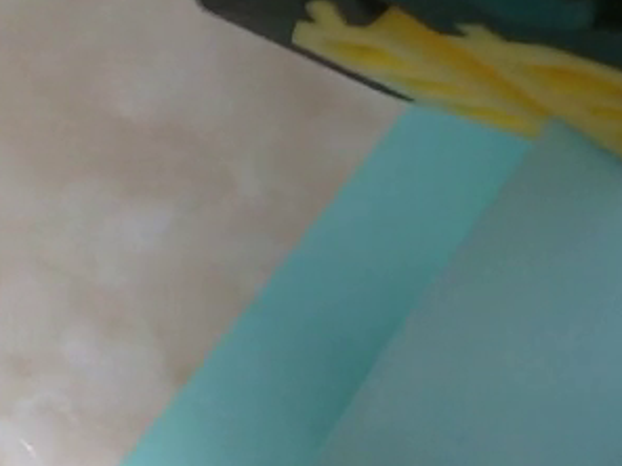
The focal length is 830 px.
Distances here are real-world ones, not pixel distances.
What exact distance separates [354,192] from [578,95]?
0.09 meters

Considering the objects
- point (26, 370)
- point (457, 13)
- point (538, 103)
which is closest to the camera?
point (457, 13)

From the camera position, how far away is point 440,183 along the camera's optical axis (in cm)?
16.6

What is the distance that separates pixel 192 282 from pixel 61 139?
3.8 cm

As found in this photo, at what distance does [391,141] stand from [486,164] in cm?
2.0

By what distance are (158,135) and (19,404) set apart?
0.192ft

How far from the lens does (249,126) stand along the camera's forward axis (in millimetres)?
167

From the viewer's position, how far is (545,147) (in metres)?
0.10

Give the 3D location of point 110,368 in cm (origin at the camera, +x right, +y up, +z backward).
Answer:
(-3.9, -2.6, -15.9)

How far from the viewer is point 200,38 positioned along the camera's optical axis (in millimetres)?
169

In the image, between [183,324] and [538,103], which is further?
[183,324]

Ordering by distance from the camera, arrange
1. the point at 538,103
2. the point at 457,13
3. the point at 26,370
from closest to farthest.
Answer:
the point at 457,13
the point at 538,103
the point at 26,370

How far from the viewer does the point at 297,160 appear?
6.54 inches

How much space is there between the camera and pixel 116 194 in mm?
164

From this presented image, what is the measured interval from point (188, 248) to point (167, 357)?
22mm

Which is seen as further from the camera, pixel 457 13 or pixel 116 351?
pixel 116 351

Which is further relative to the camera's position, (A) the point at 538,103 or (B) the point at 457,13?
(A) the point at 538,103

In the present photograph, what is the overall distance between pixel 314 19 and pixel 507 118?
0.117ft

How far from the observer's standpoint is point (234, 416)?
0.520 feet

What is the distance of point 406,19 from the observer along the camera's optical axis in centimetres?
7.7

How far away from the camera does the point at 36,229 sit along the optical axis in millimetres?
162

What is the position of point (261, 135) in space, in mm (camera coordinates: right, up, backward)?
(-10, 19, -166)

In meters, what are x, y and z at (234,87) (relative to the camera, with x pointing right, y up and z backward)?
(-0.015, 0.029, -0.168)
